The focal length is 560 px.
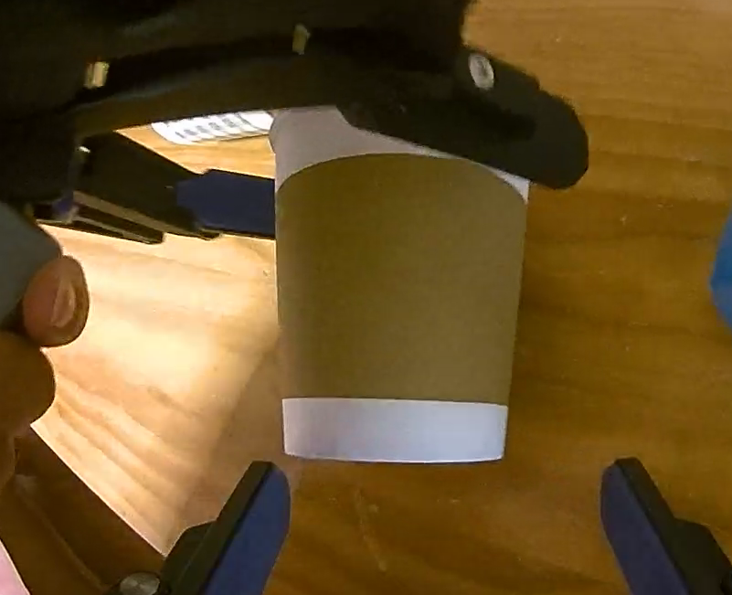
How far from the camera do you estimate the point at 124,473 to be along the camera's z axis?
0.734 ft

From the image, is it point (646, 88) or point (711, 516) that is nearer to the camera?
point (711, 516)

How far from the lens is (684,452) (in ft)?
0.399

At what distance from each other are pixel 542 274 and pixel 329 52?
0.113 m

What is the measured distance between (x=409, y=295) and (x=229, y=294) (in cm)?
12.9

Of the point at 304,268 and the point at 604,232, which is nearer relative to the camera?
the point at 304,268

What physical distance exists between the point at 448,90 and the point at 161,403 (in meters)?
0.194

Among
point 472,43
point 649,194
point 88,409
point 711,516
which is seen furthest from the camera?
point 88,409

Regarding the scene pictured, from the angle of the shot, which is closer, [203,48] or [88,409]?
[203,48]

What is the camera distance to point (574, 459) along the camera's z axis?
136mm

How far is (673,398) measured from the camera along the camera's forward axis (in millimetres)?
128

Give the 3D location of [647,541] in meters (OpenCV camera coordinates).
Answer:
(0.048, 0.043, 0.083)

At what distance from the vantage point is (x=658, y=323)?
13.7 centimetres

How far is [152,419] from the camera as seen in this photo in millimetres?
225

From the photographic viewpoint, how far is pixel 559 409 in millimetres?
143

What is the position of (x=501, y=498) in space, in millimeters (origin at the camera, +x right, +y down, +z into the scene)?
(36, 54, 143)

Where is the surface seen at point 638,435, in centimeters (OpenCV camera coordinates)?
(6.9, 3.5, 13.0)

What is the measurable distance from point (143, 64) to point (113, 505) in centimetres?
21.4

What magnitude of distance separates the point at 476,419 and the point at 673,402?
0.185ft

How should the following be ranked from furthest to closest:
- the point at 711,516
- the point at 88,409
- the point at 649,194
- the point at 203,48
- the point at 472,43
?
the point at 88,409, the point at 472,43, the point at 649,194, the point at 711,516, the point at 203,48

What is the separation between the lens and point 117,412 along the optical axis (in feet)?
0.786

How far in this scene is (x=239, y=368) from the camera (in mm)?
207
